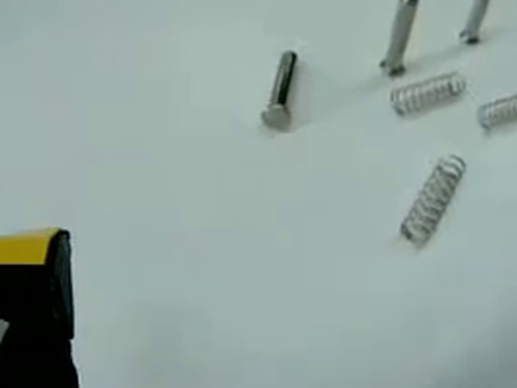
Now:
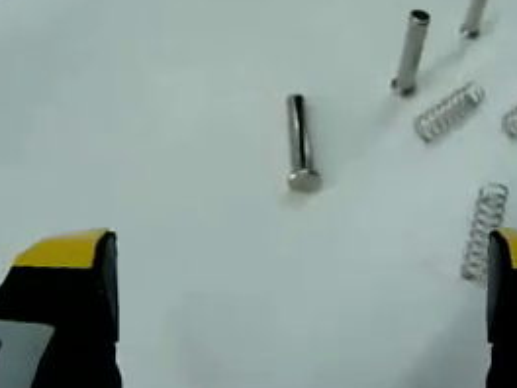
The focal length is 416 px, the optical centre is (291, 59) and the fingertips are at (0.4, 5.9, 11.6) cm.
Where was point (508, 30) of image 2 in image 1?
[509, 43]
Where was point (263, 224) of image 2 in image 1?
[231, 150]
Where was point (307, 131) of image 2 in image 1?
[292, 84]
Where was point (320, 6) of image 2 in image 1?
out of view
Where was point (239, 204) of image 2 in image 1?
[216, 128]
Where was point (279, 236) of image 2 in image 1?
[242, 161]
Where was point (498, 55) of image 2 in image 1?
[490, 59]
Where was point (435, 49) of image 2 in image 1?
[431, 46]
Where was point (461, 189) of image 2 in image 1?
[421, 158]
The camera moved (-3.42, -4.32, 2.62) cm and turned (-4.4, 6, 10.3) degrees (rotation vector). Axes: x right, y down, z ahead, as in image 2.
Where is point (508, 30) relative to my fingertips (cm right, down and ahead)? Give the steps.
In image 1: (509, 43)
Lens distortion: noticeable, but triangulation still works here
With the camera's turn undone = (509, 43) rotated by (4.4, -6, -10.3) degrees = (449, -21)
Disparity in x = 449 - 508 = -59 px
Pixels from centre = 449 - 291 = 158 px
Depth = (focal length * move right - pixels from centre * move ahead) / disparity = (416 * (-3.42) - 158 * 2.62) / (-59) = (-1422.72 - 413.96) / (-59) = -1836.68 / (-59) = 31.1 cm
Right of the camera: about 18.0 cm
Down from the camera: about -2.4 cm
From the fingertips = (right, down, depth) - fingertips = (18.0, -2.4, 31.1) - (0.4, 5.9, 11.6) = (17.6, -8.3, 19.5) cm
Is that point where the fingertips would close? no
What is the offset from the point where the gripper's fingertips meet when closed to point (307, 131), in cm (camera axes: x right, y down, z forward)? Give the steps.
In image 1: (292, 84)
Lens distortion: small
With the camera's turn undone = (292, 84) rotated by (4.4, -6, -10.3) degrees = (250, 56)
Disparity in y = 56 - 131 = -75 px
Pixels from centre = 56 - 59 = -3 px
Depth = (focal length * move down - pixels from centre * move ahead) / disparity = (416 * (-4.32) - (-3) * 2.62) / (-75) = (-1797.12 - (-7.86)) / (-75) = -1789.26 / (-75) = 23.9 cm
Right of the camera = (x - centre x) * depth / focal length = (307 - 291) * 23.9 / 416 = 0.9 cm
Down from the camera = (y - centre y) * depth / focal length = (131 - 59) * 23.9 / 416 = 4.1 cm
From the fingertips = (right, down, depth) - fingertips = (0.9, 4.1, 23.9) - (0.4, 5.9, 11.6) = (0.5, -1.8, 12.3) cm
Is that point where the fingertips would close? no
